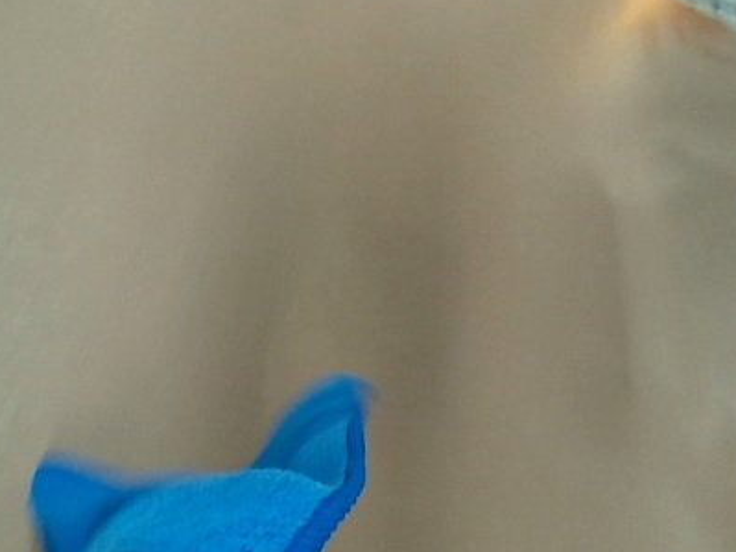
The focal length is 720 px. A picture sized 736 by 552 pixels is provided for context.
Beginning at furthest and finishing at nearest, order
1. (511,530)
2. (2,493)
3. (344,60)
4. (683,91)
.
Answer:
(683,91), (344,60), (511,530), (2,493)

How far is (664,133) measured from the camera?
0.736 m

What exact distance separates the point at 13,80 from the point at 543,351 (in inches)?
16.36

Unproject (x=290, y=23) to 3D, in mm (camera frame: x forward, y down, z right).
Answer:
(571, -203, -63)

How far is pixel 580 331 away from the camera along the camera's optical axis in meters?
0.573

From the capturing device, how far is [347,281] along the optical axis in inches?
19.50

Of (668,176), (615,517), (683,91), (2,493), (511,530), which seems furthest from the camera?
(683,91)

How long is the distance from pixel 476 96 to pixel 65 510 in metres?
0.466

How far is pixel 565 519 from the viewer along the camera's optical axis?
0.496 meters

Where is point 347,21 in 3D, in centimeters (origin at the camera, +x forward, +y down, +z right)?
(60.2, -21.4, -1.8)

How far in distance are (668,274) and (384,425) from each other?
0.331 metres

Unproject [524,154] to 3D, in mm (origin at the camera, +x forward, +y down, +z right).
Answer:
(630, -105, 135)

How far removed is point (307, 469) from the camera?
194 mm

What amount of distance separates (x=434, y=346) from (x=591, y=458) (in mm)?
144

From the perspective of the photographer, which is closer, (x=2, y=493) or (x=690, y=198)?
(x=2, y=493)

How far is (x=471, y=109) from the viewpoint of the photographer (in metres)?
0.622

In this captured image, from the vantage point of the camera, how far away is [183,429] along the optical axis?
1.323 feet

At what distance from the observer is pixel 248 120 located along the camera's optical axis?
1.683 ft

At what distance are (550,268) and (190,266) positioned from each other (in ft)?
0.964

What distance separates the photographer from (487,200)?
58.7 cm

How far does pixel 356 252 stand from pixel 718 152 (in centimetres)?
46.5

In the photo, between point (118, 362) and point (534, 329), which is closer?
point (118, 362)
